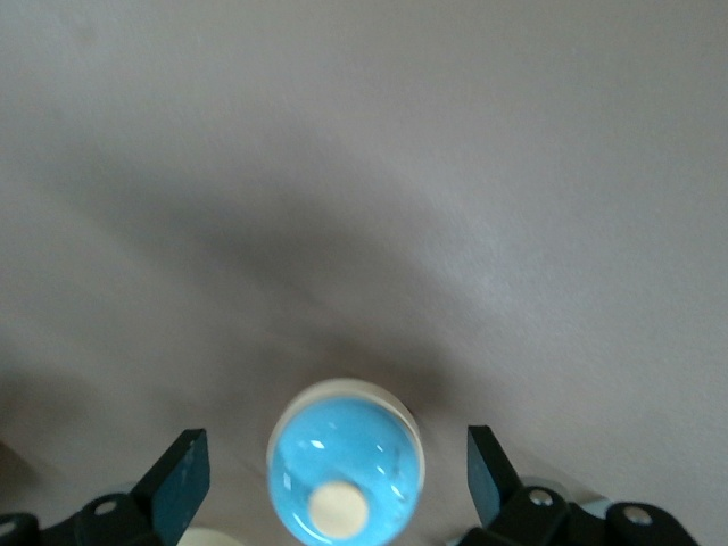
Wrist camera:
> Point column 198, row 476 and point column 700, row 303: which of them is farther from the lens?
point column 700, row 303
> Range to point column 414, row 512 (m)?
0.193 m
> Distance of point column 534, row 226 from the lens (m)?
0.180 m
> What's the distance from my viewpoint to point column 387, row 138 (m)?
0.179 m
> Quick one: depth of point column 562, row 242 (m)?
0.180 m
> How far off is point column 299, row 145 from whoever took this picture (m)?
0.181 m
